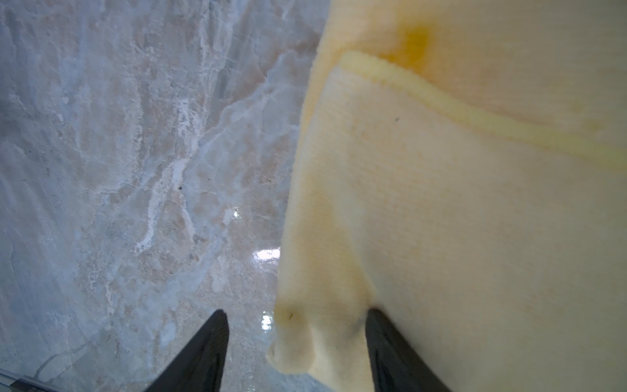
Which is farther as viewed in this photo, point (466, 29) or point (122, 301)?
point (122, 301)

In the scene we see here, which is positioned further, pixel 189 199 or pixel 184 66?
pixel 189 199

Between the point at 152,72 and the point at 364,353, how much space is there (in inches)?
6.78

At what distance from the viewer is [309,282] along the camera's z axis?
98 mm

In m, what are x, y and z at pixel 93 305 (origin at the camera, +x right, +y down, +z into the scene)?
(-0.206, 0.101, 0.215)

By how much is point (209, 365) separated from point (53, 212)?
22.8cm

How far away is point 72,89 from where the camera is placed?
0.145 meters

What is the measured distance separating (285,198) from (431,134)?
7.0cm

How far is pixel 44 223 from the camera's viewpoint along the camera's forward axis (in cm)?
20.5

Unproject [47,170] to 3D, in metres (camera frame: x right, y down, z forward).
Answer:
(-0.211, -0.019, 0.180)

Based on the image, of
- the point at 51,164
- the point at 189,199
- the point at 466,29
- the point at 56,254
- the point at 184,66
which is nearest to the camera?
the point at 466,29

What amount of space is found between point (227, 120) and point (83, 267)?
0.211m

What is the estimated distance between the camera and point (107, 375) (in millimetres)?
251

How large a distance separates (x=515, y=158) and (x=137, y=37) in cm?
17.9

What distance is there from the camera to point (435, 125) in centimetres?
7.2

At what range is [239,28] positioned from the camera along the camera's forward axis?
0.099 metres

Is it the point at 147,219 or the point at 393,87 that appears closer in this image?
the point at 393,87

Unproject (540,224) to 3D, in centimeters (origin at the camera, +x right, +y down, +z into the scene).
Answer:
(8.0, 0.9, 7.4)

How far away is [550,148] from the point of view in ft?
0.225

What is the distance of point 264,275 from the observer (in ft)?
0.439

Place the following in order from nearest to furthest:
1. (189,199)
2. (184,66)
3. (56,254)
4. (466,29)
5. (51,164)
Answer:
(466,29) → (184,66) → (189,199) → (51,164) → (56,254)

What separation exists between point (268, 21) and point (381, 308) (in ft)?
0.405

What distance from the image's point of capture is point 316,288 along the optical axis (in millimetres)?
98
